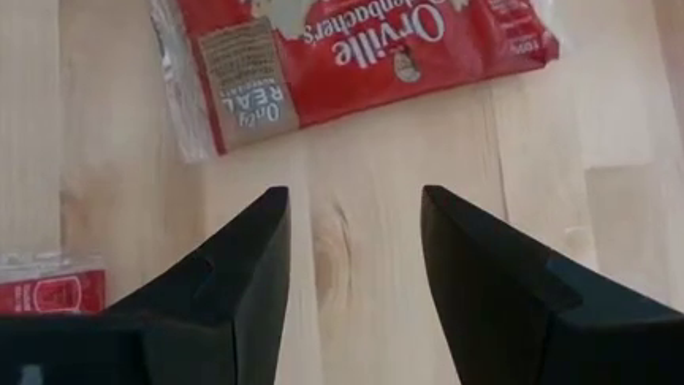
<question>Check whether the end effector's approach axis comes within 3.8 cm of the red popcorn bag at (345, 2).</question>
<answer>Yes.</answer>
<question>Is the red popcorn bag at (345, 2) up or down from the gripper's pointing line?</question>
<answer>Up.</answer>
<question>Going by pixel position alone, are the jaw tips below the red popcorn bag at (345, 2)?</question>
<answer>Yes.</answer>
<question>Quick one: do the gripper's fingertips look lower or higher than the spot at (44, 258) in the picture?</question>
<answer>Higher.</answer>
